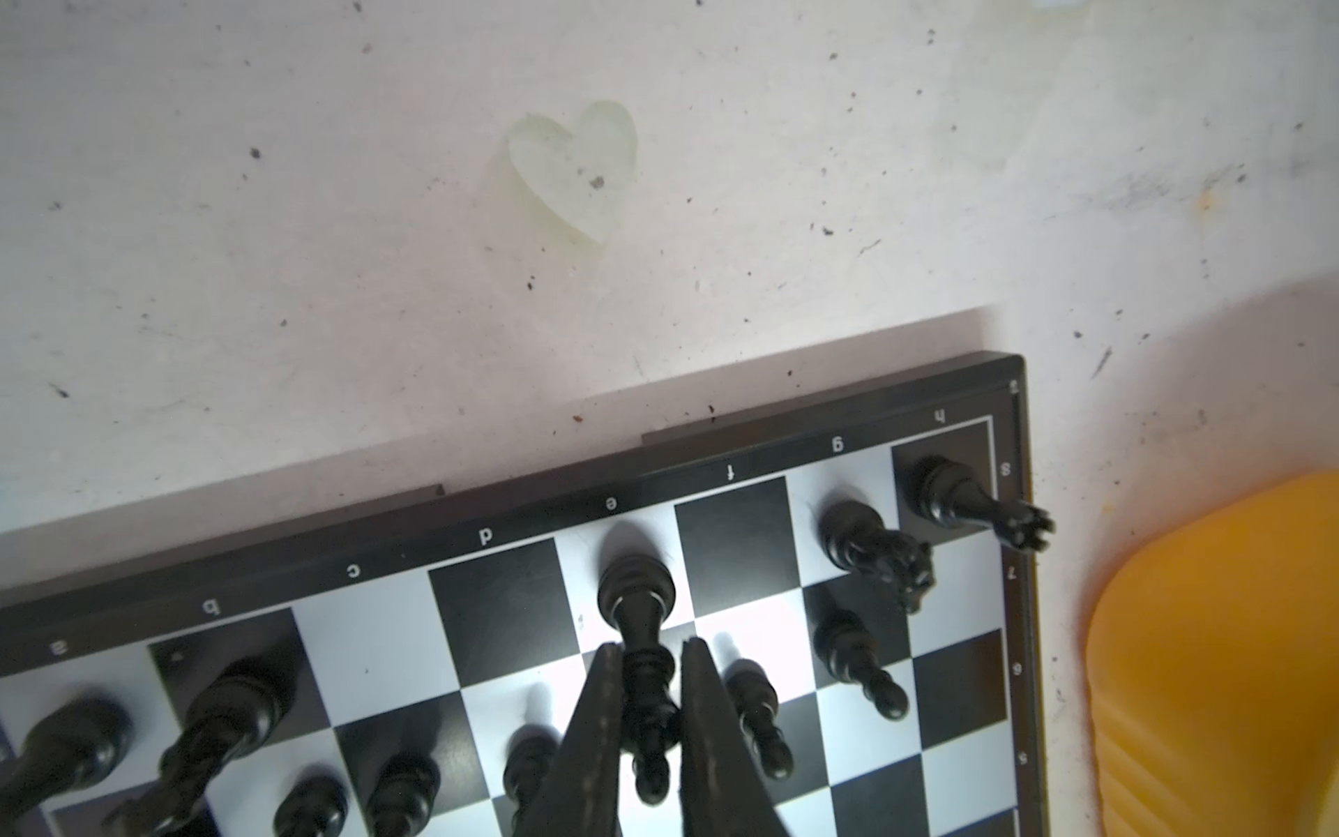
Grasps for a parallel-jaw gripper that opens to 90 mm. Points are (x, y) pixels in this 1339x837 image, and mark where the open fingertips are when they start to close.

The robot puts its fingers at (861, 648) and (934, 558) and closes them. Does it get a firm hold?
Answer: No

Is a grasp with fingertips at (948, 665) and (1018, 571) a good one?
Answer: No

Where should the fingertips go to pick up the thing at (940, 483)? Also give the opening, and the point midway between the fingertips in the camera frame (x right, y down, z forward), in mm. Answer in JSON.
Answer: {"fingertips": [[921, 548], [994, 449]], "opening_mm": 32, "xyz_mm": [84, 25, 130]}

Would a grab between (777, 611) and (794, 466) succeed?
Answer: No

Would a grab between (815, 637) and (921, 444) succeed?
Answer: Yes

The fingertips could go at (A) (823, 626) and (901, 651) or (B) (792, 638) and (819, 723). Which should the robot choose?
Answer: A

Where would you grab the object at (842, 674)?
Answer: [[796, 661], [909, 672]]

